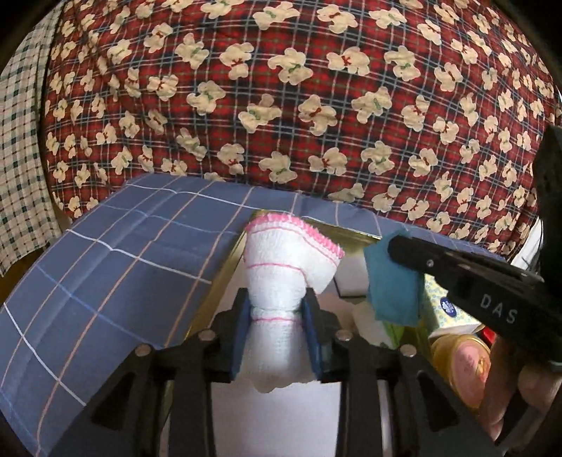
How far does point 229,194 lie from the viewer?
15.58 inches

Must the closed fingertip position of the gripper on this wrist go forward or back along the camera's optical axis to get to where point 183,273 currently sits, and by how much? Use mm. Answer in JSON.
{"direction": "forward", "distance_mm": 100}

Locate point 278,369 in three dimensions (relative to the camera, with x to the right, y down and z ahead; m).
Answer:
(0.002, 0.060, 0.087)

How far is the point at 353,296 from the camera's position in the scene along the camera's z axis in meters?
0.221

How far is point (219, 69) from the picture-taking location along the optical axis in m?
0.281

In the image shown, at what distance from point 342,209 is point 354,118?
18.3cm

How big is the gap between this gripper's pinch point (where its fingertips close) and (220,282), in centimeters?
8.8

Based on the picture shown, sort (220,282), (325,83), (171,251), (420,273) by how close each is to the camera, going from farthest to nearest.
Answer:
(325,83)
(171,251)
(220,282)
(420,273)

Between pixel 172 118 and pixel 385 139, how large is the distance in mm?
420

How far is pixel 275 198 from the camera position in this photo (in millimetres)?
408

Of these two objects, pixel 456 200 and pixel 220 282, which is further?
pixel 456 200

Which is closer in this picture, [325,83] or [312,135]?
[325,83]

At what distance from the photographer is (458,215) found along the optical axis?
411 millimetres

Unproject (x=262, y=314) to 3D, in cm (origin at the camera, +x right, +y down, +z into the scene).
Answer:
(-0.6, 3.6, 10.1)

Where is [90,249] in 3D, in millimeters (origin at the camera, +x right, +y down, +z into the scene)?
(-261, 12, 220)

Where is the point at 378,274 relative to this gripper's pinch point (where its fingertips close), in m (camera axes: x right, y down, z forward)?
(0.074, -0.011, 0.008)

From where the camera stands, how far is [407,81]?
24.8cm

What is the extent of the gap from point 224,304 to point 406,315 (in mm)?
158

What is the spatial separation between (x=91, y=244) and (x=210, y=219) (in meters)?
0.195

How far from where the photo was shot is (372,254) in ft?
0.478

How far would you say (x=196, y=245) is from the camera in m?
0.271

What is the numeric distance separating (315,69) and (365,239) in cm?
28.7

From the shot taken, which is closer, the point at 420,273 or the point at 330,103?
the point at 420,273

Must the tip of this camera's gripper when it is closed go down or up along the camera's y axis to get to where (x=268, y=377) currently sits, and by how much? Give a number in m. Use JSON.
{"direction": "down", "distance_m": 0.030}

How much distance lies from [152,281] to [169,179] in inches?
11.53

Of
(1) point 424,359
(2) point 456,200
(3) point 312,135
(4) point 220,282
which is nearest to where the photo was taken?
(1) point 424,359

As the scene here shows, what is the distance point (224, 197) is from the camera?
387 millimetres
